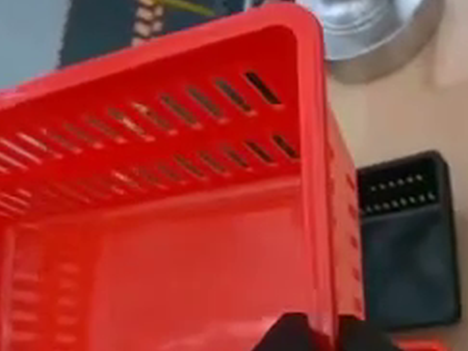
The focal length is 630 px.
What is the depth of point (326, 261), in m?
0.098
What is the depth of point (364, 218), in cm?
46.9
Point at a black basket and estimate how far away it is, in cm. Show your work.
Position in the image: (405, 184)
Edge pixels: (402, 159), (414, 326)
Size in pixels = sqrt((414 - 402)**2 + (326 - 159)**2) = 167 px
Real size ~ 11.6 cm
Depth = focal length * real size / size in pixels = 630 * 11.6 / 167 = 43.8 cm
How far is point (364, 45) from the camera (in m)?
0.500
